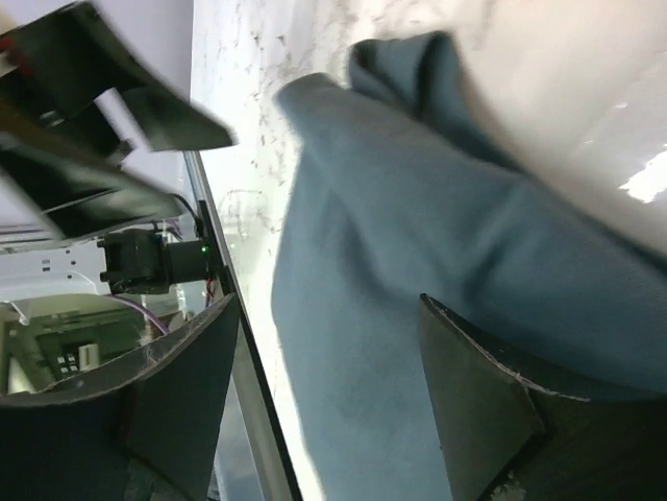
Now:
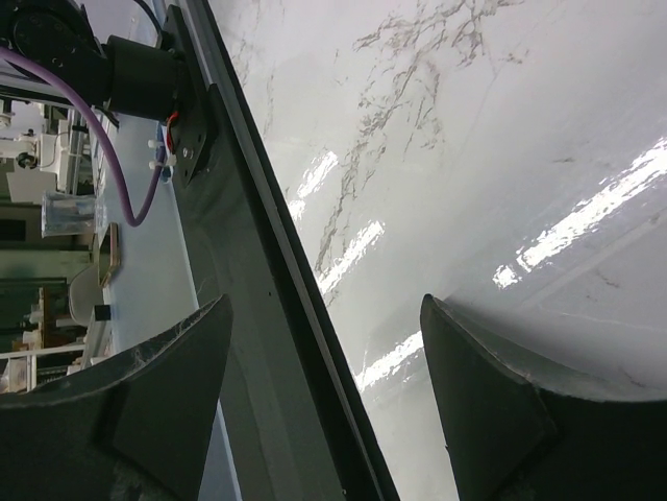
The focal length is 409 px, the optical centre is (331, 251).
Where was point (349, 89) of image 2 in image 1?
[270, 322]
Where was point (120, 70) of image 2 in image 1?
[173, 268]
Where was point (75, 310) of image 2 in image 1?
hidden
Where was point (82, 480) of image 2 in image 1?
on the gripper
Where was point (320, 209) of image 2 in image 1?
[271, 371]
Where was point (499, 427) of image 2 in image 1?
on the gripper
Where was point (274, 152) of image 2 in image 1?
[253, 329]
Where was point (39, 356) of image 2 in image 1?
hidden
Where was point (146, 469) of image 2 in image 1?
on the gripper
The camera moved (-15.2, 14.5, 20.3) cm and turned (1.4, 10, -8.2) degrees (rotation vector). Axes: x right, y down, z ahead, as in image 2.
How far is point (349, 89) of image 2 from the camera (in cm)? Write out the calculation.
In image 1: (270, 322)
Lens distortion: small
With the camera's turn undone = (270, 322) rotated by (-1.4, -10, 8.2) degrees = (183, 321)
Parallax in y = 321 - 89 = 232 px
Pixels from centre = 321 - 251 = 70 px
Depth = (focal length * move down - pixels from centre * move ahead) / parallax = (409 * 14.5 - 70 * 20.3) / 232 = (5930.5 - 1421) / 232 = 4509.5 / 232 = 19.4 cm
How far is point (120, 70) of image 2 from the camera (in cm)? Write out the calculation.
In image 1: (173, 268)
Lens distortion: small
With the camera's turn undone = (173, 268) rotated by (-1.4, -10, 8.2) degrees = (82, 250)
Parallax in y = 250 - 70 = 180 px
Pixels from centre = 250 - 251 = -1 px
Depth = (focal length * move down - pixels from centre * move ahead) / parallax = (409 * 14.5 - (-1) * 20.3) / 180 = (5930.5 - (-20.3)) / 180 = 5950.8 / 180 = 33.1 cm
